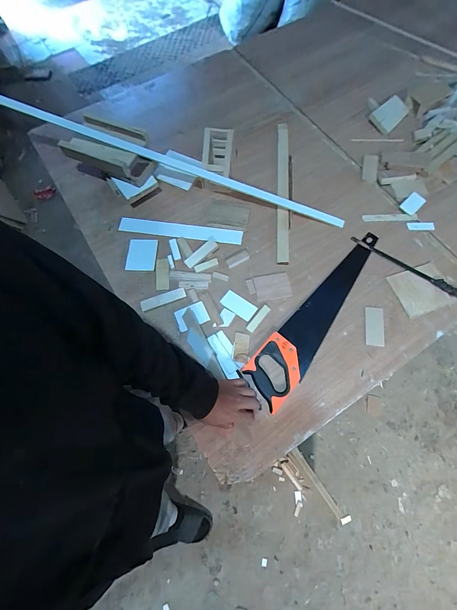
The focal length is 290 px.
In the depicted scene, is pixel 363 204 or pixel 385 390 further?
pixel 385 390

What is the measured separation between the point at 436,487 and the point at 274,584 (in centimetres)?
77.3

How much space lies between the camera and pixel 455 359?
1.39m

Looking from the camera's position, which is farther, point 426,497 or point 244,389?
point 426,497

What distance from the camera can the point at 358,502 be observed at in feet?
3.89

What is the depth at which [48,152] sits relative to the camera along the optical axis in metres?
0.97

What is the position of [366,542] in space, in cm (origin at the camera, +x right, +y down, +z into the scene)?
(55.7, 95.1, 114.0)

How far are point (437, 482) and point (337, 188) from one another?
50.90 inches

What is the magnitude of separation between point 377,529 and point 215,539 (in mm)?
660

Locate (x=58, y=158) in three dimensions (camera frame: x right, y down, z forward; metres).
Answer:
(-0.541, -0.470, 0.953)

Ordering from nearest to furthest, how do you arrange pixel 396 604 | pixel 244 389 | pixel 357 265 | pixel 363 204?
pixel 244 389 < pixel 357 265 < pixel 363 204 < pixel 396 604

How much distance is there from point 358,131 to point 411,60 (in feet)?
1.21

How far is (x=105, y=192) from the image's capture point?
877 millimetres

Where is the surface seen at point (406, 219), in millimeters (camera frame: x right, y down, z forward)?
(495, -240, 787)

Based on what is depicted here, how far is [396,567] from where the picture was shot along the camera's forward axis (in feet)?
3.65

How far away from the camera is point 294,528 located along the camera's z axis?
1175 mm

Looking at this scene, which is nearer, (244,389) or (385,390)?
(244,389)

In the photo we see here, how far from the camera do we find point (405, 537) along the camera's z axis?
45.04 inches

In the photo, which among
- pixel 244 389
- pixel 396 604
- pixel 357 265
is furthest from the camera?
pixel 396 604

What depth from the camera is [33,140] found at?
3.257 ft

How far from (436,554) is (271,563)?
0.66 meters

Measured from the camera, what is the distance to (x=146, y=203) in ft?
2.83

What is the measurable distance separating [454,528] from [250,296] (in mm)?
1340
